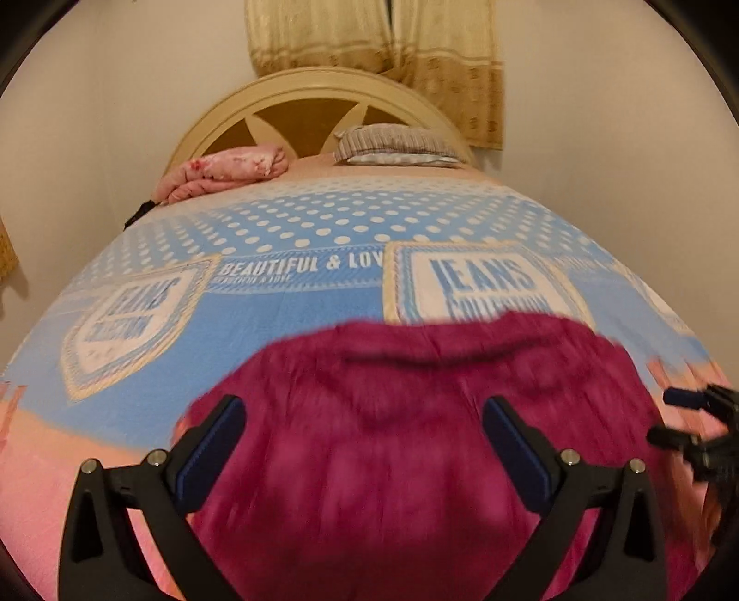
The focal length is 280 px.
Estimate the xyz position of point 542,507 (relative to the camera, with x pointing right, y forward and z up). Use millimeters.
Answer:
(50, 53, -54)

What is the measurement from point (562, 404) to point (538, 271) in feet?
0.997

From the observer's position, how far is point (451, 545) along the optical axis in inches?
4.97

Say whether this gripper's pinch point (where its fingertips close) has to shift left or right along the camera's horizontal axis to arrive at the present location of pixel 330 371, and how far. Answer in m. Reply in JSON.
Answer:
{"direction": "left", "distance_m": 0.028}

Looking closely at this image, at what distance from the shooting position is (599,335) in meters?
0.261

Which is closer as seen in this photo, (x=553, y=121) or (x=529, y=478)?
(x=529, y=478)

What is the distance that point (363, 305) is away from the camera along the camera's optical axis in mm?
359

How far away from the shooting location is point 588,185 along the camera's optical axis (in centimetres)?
109.7

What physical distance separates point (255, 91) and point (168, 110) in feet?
1.809

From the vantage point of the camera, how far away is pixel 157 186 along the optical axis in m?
0.859

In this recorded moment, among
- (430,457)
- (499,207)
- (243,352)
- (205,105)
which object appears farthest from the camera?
(205,105)

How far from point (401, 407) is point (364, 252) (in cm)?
31.0

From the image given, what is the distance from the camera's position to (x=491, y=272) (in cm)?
42.2

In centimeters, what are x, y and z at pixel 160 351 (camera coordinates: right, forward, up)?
(-25.7, 29.1, -4.7)

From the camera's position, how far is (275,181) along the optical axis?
935 mm

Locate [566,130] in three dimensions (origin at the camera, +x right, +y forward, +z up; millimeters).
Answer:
(1231, 1105, 1107)

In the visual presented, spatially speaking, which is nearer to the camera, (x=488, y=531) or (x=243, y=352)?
(x=488, y=531)

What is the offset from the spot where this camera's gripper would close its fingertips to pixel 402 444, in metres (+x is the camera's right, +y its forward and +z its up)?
(0.029, 0.058, -0.059)

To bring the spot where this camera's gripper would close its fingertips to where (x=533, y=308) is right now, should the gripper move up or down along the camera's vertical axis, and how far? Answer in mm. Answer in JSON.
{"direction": "up", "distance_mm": 42}

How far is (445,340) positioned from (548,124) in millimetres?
1907

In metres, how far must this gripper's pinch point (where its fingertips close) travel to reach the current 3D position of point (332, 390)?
0.103

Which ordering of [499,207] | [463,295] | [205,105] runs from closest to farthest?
1. [463,295]
2. [499,207]
3. [205,105]

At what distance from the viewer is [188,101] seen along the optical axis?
1008 millimetres

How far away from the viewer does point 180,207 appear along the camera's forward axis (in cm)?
80.9

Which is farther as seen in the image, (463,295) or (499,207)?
(499,207)

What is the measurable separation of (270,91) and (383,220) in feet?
3.820

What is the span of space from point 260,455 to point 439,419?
140 millimetres
